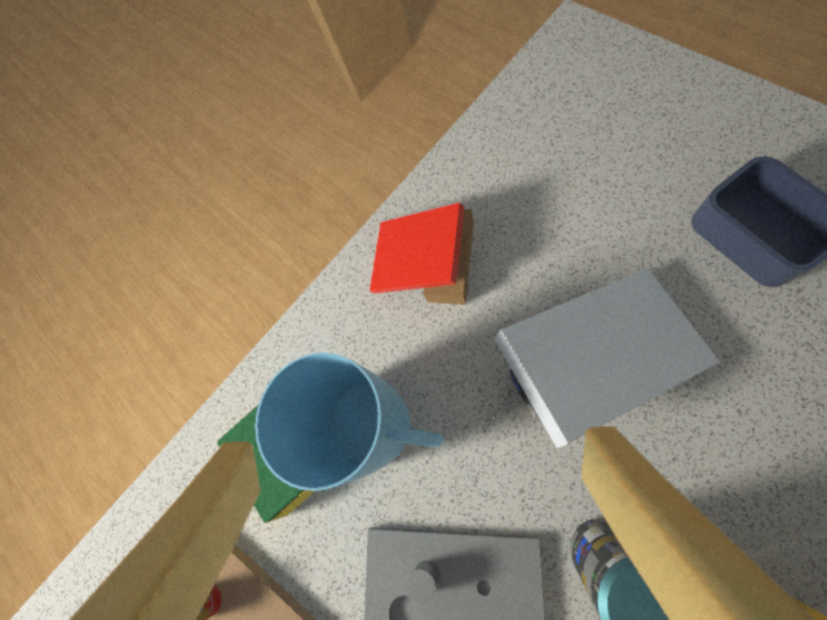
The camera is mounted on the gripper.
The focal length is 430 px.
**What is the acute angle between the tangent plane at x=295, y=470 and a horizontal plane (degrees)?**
89°

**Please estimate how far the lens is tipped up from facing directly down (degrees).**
21°

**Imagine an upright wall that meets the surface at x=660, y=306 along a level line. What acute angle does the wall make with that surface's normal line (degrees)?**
21°

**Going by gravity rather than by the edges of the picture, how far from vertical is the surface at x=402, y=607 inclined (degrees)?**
90°

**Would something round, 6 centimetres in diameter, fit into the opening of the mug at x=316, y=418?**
yes

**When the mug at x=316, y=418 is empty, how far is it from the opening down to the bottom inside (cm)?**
12 centimetres

